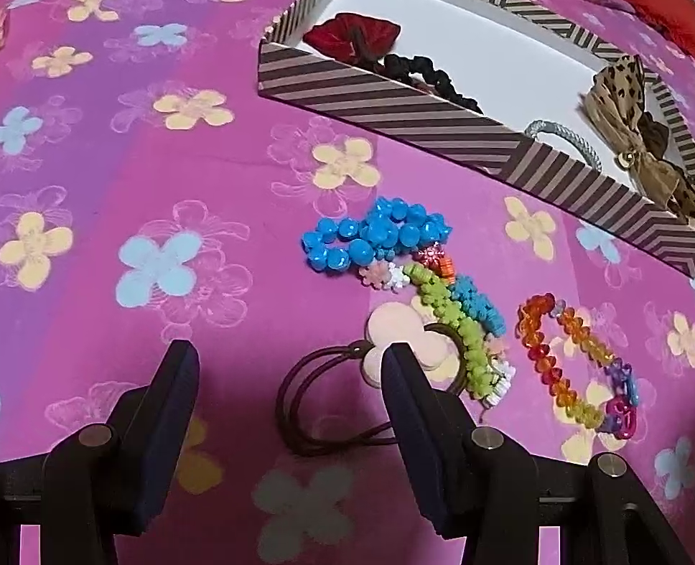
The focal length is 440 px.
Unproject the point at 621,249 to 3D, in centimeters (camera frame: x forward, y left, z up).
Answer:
(24.0, -17.3, 1.7)

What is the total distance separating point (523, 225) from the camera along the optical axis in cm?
22.8

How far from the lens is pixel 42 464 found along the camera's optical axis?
0.066 m

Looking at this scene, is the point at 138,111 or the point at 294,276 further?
the point at 138,111

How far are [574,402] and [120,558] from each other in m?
0.196

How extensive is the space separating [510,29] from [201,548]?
1.453 feet

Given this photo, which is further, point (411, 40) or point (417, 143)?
point (411, 40)

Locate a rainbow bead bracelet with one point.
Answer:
(591,342)

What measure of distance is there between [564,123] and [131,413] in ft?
1.070

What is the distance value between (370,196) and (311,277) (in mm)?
56

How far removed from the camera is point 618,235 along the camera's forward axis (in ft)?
0.788

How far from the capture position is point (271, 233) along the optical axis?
0.192 meters

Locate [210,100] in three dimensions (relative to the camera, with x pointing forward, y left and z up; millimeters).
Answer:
(226, 76, 103)

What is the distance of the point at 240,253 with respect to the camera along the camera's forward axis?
0.184 m

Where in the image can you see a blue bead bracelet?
[372,235]

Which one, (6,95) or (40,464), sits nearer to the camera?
(40,464)

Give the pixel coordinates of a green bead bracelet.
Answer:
[474,356]

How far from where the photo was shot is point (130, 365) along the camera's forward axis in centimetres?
15.1

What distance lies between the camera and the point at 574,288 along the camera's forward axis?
0.215m

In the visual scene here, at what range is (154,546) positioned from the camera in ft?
0.402

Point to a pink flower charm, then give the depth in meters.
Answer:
[390, 328], 0.176 meters
